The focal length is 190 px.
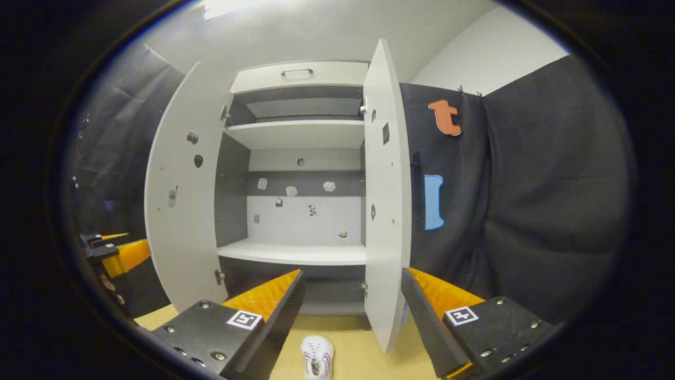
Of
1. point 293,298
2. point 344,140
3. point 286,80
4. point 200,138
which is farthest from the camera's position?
point 344,140

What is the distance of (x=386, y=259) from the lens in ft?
0.94

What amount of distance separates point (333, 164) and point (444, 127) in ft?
2.25

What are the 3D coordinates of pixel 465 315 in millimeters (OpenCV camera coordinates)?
(63, 71, 56)

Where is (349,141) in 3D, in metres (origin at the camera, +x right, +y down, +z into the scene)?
(0.045, -0.219, 0.722)

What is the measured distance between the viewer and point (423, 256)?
2.812 feet

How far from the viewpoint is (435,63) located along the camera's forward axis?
1.40 metres

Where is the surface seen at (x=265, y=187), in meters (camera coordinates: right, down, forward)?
(-0.319, -0.014, 0.786)

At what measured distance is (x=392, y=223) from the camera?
0.27 meters

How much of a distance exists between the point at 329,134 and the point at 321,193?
0.28 m

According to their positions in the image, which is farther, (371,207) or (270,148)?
(270,148)

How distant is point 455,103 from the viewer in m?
0.88

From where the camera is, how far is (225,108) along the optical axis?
498 mm

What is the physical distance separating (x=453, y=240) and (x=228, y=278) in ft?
3.46

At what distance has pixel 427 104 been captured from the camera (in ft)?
2.96

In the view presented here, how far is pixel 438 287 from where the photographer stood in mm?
99

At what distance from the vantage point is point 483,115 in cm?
83.7

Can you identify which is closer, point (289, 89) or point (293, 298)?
point (293, 298)

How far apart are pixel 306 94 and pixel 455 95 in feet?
3.14

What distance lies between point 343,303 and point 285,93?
845mm

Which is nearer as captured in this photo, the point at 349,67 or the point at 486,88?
the point at 349,67

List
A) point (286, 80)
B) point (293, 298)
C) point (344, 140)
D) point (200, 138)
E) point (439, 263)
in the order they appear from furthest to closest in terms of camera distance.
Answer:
point (439, 263) → point (344, 140) → point (286, 80) → point (200, 138) → point (293, 298)

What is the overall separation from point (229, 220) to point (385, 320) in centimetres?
60.7
